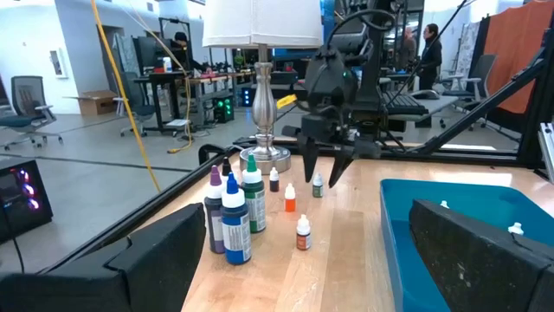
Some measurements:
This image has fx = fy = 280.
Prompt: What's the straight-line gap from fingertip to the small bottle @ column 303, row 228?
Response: ~28.4cm

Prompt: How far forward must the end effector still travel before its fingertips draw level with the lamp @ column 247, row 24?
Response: ~42.2cm

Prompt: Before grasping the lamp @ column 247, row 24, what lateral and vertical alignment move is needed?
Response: 6.6cm to the left, 10.7cm up

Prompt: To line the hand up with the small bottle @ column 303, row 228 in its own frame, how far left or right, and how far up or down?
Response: 2.2cm to the right, 16.4cm down

